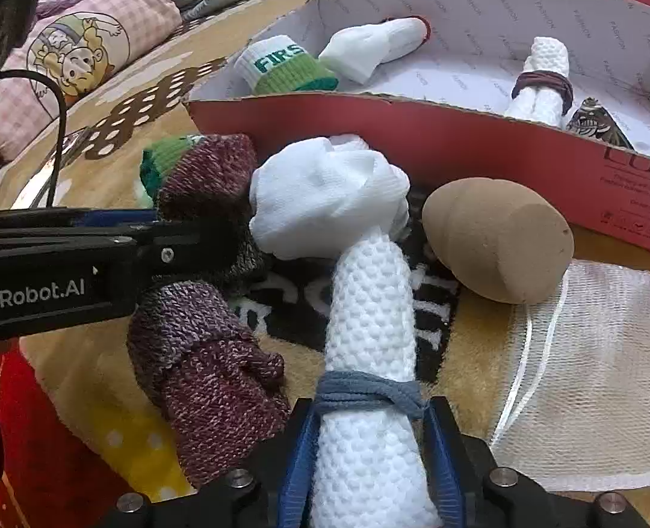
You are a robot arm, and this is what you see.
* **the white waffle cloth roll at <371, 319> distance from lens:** 4.2 inches
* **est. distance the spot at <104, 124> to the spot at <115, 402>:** 15.6 inches
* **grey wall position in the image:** not in frame
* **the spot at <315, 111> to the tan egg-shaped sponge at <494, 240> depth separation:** 2.1 inches
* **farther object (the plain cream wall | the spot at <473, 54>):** no plain cream wall in this image
